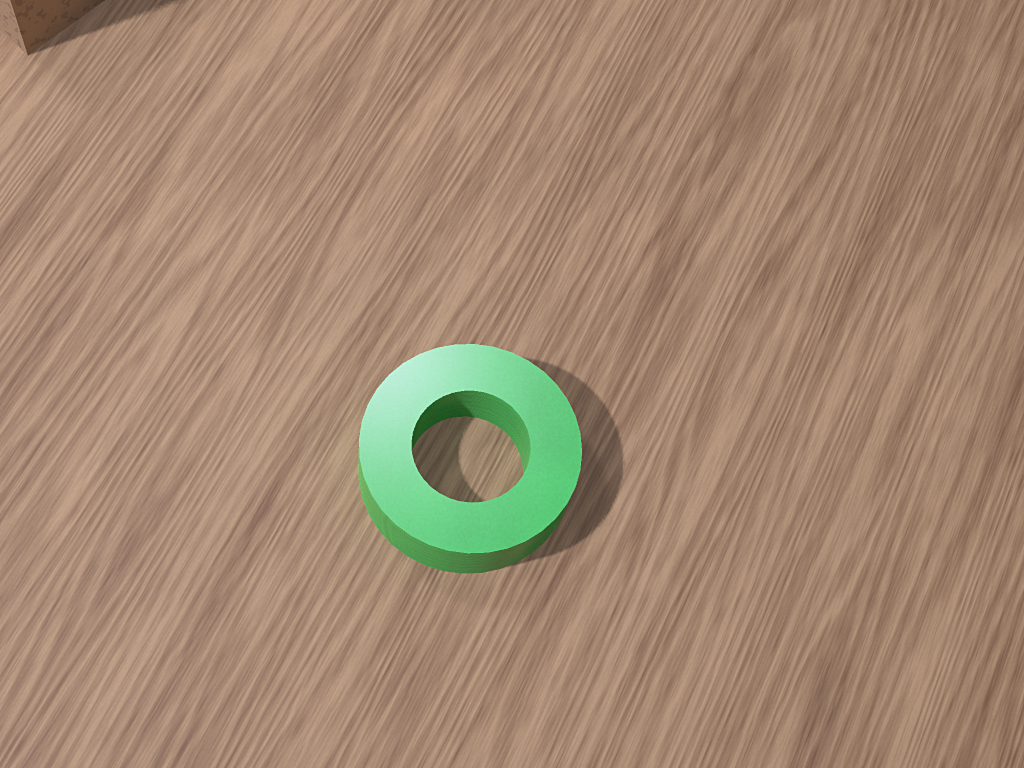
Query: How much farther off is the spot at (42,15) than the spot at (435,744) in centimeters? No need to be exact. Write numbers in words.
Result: six centimetres
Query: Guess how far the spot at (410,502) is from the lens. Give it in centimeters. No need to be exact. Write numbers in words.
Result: forty centimetres
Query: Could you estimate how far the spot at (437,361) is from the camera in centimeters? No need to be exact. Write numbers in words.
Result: forty-two centimetres
